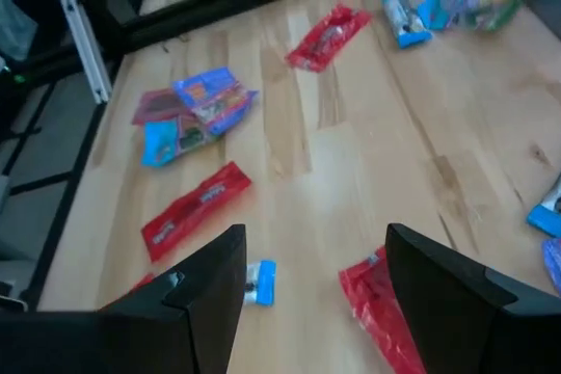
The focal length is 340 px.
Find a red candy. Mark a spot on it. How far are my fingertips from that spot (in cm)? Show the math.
Where the fingertips would meet: at (326, 241), depth ≈ 10.9 cm
Red candy: at (192, 208), depth ≈ 31.0 cm
Ahead = object depth − fingertip depth = 31.0 − 10.9 = 20.1 cm
Right of the fingertips ≈ -10.3 cm
Down from the fingertips ≈ 0.4 cm
Distance = √(ahead² + right² + down²) = √(20.1² + (-10.3)² + 0.4²) = 22.6 cm
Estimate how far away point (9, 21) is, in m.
2.261
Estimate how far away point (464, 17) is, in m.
0.348
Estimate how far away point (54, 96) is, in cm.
236.5
